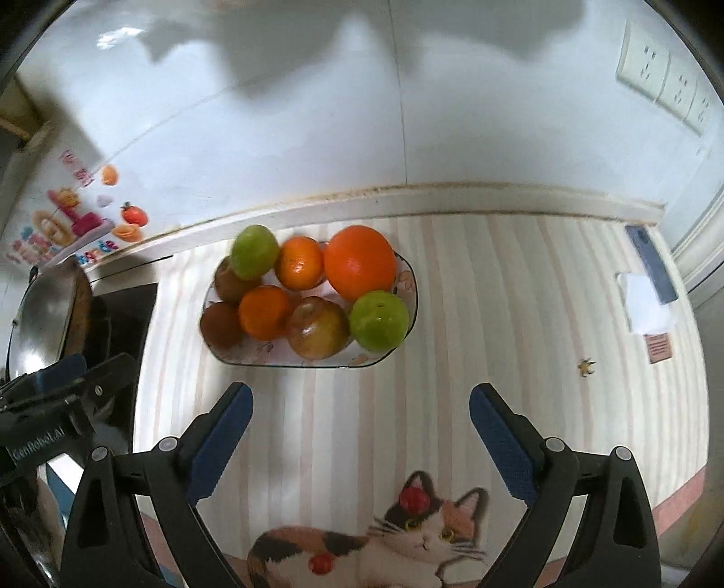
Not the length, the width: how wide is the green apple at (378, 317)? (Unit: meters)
~0.053 meters
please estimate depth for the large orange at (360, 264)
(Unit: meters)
~0.271 meters
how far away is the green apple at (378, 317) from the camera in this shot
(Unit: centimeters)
~24.4 centimeters
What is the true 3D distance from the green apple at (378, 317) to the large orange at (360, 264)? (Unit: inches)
~2.3 inches
